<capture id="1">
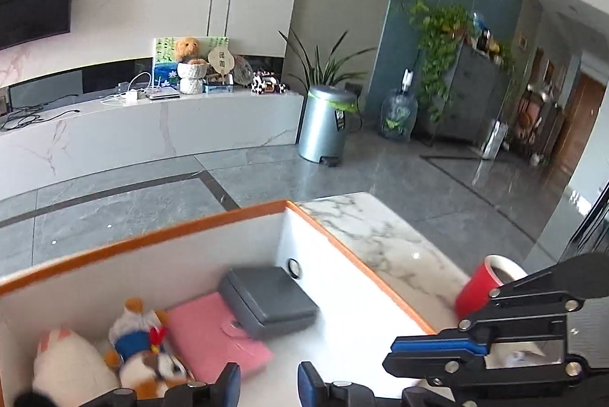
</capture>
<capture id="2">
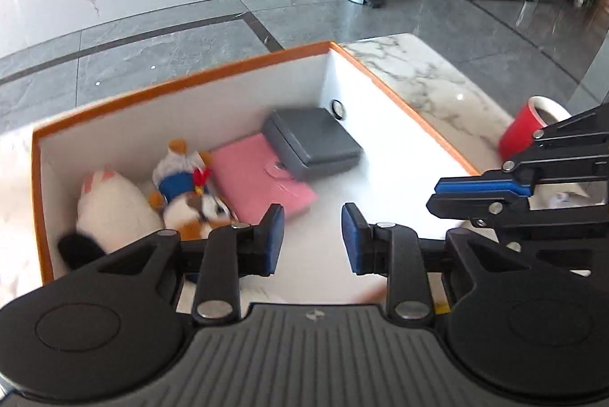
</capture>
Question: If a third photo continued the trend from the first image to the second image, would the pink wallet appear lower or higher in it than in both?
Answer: higher

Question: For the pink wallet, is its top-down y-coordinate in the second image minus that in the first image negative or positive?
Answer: negative

